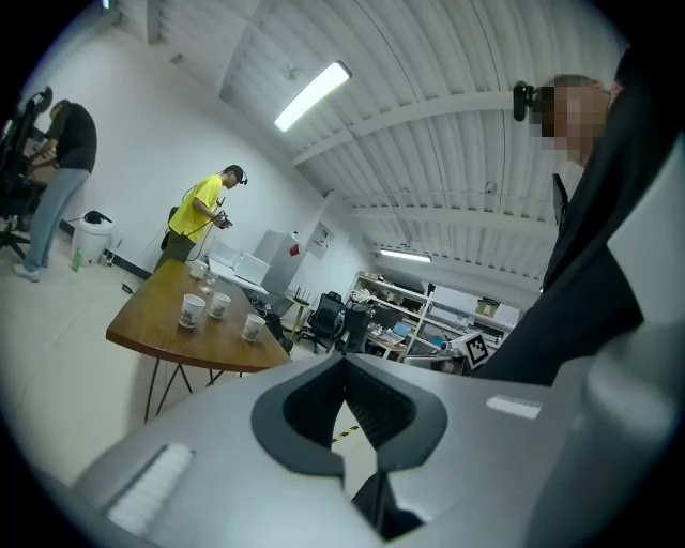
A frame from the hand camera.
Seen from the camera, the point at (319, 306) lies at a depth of 330.9 centimeters.
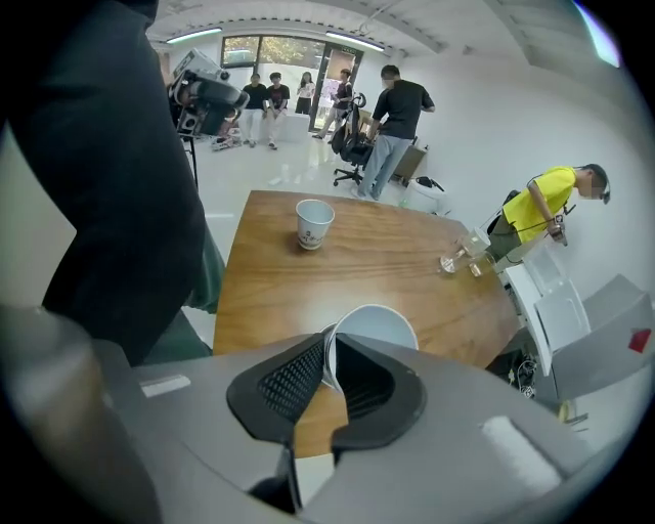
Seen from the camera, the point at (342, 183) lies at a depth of 214.7 centimeters.
